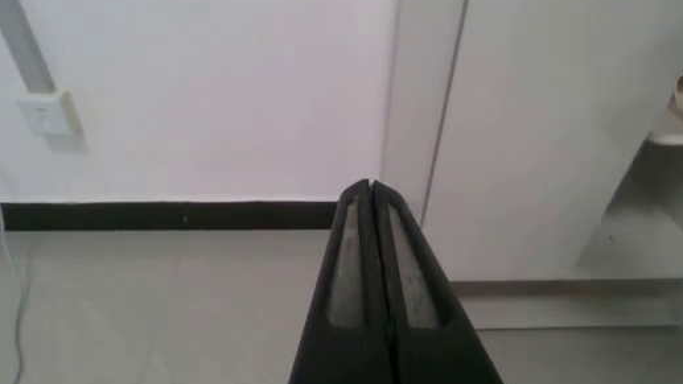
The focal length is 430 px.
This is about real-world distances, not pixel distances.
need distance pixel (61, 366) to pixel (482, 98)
65.9 centimeters

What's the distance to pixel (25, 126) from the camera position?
65.5 centimeters

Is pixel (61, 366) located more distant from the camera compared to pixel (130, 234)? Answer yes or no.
no

